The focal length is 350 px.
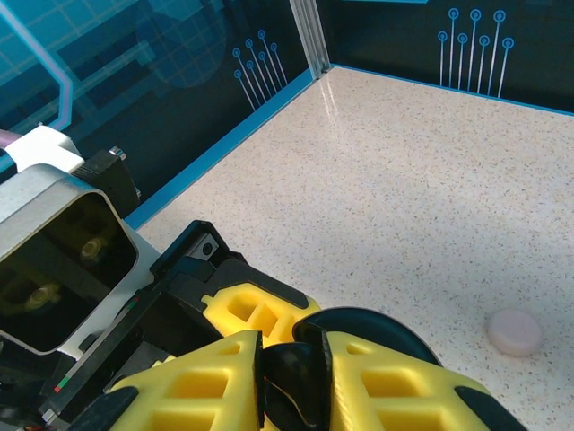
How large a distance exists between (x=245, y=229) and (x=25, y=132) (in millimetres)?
387

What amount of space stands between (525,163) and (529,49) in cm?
18.5

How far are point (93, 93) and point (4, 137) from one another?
0.563 meters

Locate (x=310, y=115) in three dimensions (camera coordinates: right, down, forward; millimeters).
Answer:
(47, -218, 737)

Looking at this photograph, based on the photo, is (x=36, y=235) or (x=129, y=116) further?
(x=129, y=116)

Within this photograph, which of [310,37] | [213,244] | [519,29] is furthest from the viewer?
[310,37]

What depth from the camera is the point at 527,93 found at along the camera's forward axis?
0.579 meters

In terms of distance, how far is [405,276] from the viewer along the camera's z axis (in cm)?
44.9

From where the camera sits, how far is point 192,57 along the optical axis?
688 mm

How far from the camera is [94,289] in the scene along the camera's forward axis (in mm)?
109

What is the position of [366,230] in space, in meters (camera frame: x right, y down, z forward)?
(0.114, 0.016, 0.512)

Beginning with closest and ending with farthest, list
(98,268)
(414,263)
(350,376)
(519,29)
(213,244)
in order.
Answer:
(350,376) < (98,268) < (213,244) < (414,263) < (519,29)

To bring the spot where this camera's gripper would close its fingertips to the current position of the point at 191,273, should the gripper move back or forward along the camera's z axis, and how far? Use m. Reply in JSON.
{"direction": "forward", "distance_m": 0.049}

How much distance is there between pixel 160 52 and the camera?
0.644 m

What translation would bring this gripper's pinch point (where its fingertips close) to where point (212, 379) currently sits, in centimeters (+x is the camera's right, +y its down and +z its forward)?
(-1.7, -0.3, -2.3)

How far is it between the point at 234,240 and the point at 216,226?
54mm

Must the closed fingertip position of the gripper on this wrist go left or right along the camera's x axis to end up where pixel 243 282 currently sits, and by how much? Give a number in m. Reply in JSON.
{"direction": "left", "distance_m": 0.019}

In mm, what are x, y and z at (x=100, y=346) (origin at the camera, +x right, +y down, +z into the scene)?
(-70, 47, 130)

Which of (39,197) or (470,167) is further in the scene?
(470,167)

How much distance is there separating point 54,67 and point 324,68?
58.5 cm

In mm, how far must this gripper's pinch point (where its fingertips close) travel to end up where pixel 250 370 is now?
26

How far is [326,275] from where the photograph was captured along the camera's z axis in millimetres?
485

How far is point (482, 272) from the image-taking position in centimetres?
42.1

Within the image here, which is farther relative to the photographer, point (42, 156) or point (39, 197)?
point (42, 156)

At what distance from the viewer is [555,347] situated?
1.150ft

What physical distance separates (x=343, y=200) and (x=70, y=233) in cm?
49.0

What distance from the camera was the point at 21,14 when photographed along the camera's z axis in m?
0.502
